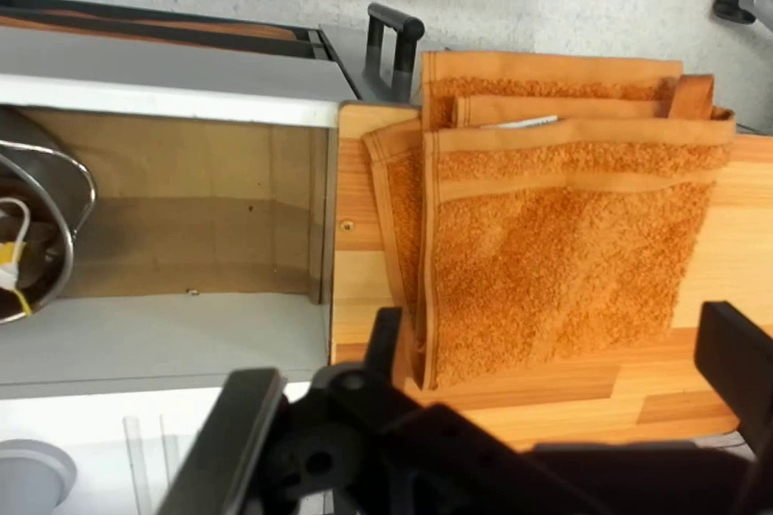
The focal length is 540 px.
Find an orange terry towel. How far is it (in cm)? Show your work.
Location: (568, 200)
Edges: (423, 262), (708, 201)
Apparent size = √((708 − 423)² + (262 − 201)²) = 291 px
Physical size ≈ 16.8 cm
Distance from the camera = focal length × physical size / apparent size = 540 × 16.8 / 291 = 31.2 cm
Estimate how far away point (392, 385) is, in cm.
11.4
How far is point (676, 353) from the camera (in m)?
0.404
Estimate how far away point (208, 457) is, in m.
0.091
